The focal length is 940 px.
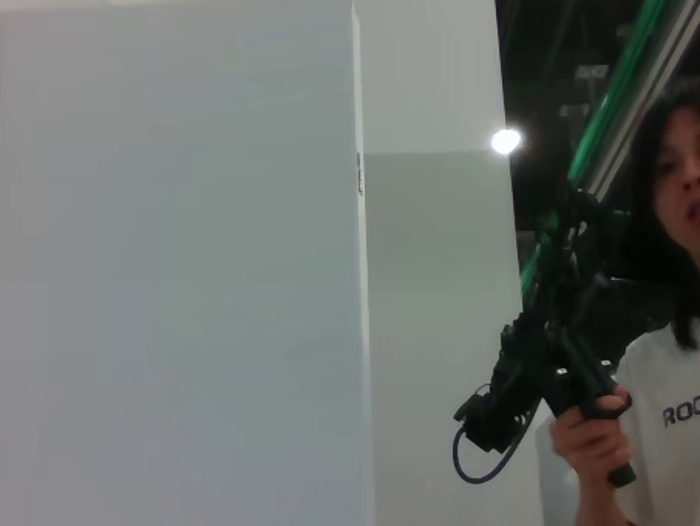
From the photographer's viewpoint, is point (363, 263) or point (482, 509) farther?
point (482, 509)

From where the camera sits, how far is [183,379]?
82.4 cm

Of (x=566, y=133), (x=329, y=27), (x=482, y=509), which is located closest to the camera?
(x=329, y=27)

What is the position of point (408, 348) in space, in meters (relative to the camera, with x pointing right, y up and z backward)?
(0.112, -0.163, -1.788)

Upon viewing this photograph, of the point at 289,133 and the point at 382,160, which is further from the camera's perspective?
the point at 382,160

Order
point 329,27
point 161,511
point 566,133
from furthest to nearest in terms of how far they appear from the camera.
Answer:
point 566,133, point 329,27, point 161,511

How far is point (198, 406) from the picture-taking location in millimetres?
818

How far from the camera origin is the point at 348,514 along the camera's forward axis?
795 mm

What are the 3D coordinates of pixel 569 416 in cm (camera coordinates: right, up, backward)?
(22.3, -15.6, -96.3)

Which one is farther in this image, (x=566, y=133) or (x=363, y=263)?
(x=566, y=133)

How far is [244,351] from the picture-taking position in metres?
0.831

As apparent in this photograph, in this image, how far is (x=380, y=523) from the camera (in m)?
1.690

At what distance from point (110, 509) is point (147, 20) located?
0.468m

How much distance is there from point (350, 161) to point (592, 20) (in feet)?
12.027

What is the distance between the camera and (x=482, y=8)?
2024 mm

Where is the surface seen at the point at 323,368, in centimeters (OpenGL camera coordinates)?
(-2.3, -9.3, -82.6)

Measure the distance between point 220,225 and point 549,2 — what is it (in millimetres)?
3650

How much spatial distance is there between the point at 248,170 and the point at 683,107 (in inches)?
21.68

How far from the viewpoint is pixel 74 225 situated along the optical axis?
86.4cm

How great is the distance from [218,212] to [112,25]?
0.228 m

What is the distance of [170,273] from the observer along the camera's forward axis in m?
0.851

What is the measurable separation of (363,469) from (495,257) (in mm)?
1089

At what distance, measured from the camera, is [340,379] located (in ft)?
2.704
